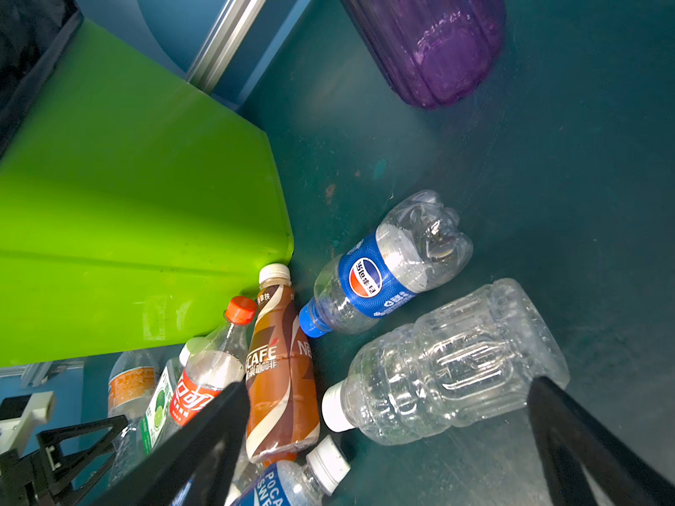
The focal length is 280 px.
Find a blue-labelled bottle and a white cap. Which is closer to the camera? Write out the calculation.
Blue-labelled bottle: at (412, 255), depth ≈ 18.3 cm
White cap: at (325, 459), depth ≈ 22.0 cm
Comparison: 18.3 < 22.0
Closer: blue-labelled bottle
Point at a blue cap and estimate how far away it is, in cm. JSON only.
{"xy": [311, 322], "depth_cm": 24.2}
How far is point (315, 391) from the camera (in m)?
0.256
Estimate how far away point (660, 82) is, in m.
0.171
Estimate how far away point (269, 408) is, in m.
0.226
